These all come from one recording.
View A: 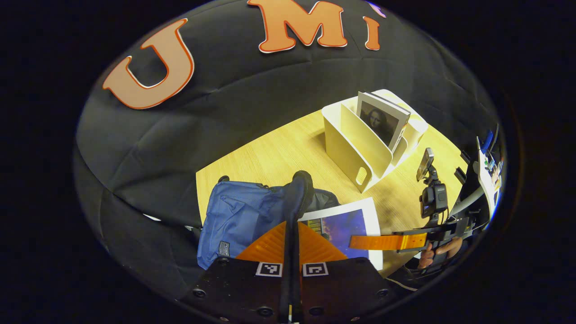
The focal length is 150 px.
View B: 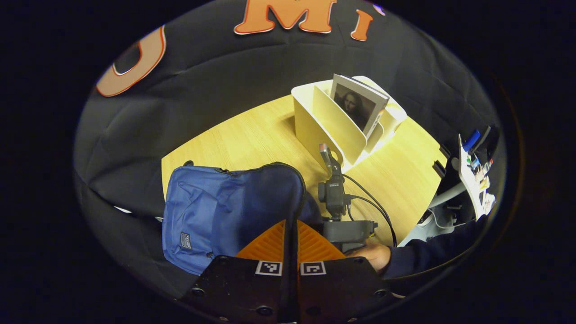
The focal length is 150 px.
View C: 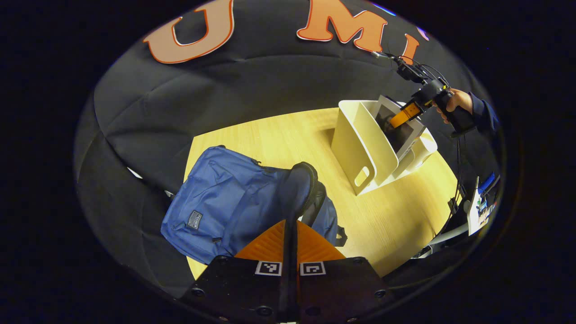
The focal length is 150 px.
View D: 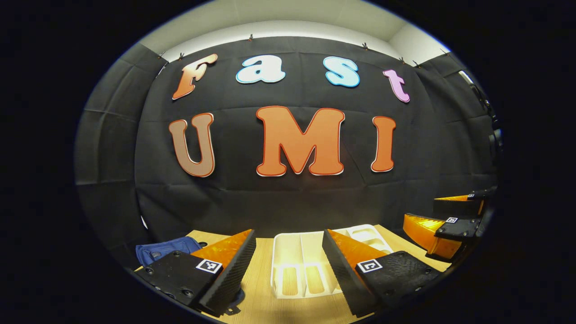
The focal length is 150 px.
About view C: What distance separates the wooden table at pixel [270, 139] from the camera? I'd say 526 mm.
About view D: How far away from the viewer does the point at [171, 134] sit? That's 540 mm.
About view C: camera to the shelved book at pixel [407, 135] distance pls Somewhere near 258 mm.
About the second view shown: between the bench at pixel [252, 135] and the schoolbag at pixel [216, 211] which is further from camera I think the bench.
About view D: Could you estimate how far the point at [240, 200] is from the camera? I'd say 606 mm.
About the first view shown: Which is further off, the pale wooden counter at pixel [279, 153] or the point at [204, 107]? The farther one is the pale wooden counter at pixel [279, 153].
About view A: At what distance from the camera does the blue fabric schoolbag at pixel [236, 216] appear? Its depth is about 325 mm.
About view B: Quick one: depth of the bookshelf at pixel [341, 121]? Looks like 337 mm.
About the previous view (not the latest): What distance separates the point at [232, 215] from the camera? Around 276 mm.
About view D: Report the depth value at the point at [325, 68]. About 495 mm.
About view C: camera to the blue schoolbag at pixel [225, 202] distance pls The camera is 282 mm from the blue schoolbag at pixel [225, 202].
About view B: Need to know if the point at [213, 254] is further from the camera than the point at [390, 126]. No
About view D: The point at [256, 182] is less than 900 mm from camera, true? Yes
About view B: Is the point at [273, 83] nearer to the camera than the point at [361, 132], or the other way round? The closer one is the point at [361, 132].
